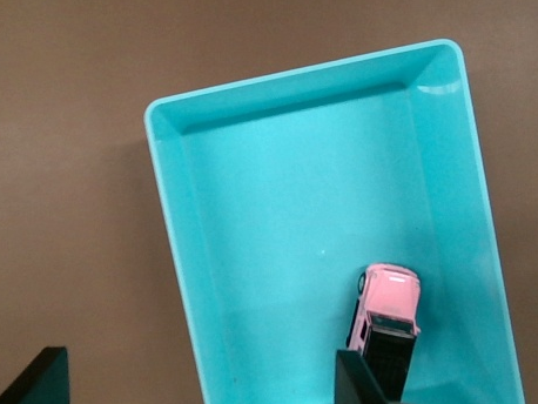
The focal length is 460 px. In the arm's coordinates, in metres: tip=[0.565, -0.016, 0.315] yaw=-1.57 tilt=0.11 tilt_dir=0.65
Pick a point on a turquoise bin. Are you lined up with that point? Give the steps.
Turquoise bin: pixel (302, 175)
Spot straight below the gripper: (240, 251)
Gap right in the image ≈ 0.056 m
Gap up in the image ≈ 0.069 m
Image right, in the arm's axes = (cos(yaw), sin(yaw)) = (cos(-1.57), sin(-1.57)) = (0.001, -1.000)
Image up, in the arm's axes = (-sin(yaw), cos(yaw)) = (1.000, 0.001)
Move = gap right × image right + gap up × image up = 0.056 × (0.001, -1.000) + 0.069 × (1.000, 0.001) = (0.069, -0.056) m
Goal = tip + move = (0.565, -0.016) + (0.069, -0.056) = (0.634, -0.072) m
Distance to move = √(0.069² + (-0.056)²) = 0.089 m
Lined up (within 0.02 m)? 0.089 ≥ 0.02, so no
